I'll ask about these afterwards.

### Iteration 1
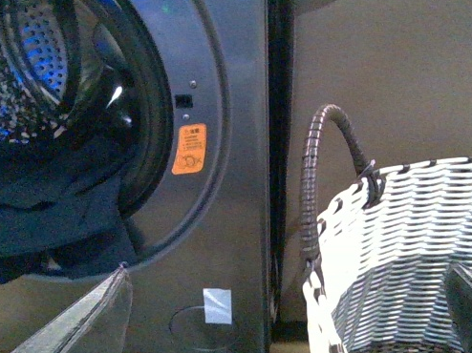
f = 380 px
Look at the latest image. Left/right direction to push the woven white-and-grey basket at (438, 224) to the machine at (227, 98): left.

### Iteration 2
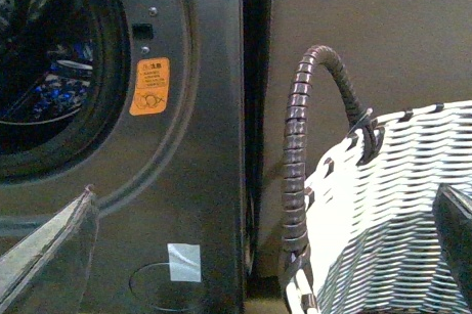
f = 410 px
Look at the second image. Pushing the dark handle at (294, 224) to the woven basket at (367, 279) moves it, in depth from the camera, farther
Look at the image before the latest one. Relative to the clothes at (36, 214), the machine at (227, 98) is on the right in the image.
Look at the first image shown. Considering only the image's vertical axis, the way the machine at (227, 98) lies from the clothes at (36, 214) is up.
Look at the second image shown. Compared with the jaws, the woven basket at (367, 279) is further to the right in the image.
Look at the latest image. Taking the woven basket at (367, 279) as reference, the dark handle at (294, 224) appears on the left side in the photo.
